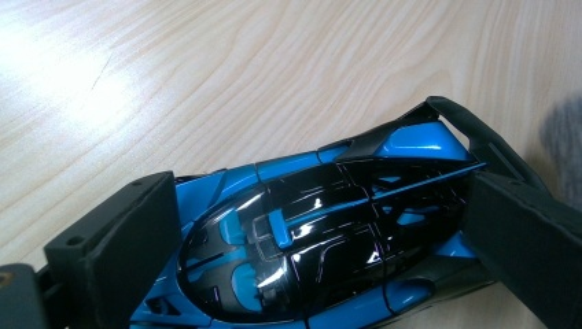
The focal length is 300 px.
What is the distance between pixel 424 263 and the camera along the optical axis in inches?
3.47

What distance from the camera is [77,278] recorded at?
0.05m

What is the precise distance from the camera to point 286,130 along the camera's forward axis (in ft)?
0.50

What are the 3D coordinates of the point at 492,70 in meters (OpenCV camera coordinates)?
(0.126, -0.059, 0.186)

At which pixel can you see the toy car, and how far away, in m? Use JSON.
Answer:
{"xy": [323, 232], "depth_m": 0.085}

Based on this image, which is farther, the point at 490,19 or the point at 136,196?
the point at 490,19

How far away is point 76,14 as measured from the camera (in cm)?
20.1

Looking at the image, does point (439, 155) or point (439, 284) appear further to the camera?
point (439, 155)

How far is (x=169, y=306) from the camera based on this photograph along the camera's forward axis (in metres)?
0.08

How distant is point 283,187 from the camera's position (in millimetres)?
97

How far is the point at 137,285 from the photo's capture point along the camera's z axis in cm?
6.5

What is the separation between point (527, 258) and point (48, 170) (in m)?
0.18

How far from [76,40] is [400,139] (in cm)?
20.3

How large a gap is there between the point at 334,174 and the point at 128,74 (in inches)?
5.55

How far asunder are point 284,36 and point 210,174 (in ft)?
0.42

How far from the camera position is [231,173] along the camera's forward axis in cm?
10.8

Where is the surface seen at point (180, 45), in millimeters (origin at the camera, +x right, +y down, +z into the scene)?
(-70, -75, 187)

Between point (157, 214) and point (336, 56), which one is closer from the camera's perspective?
point (157, 214)
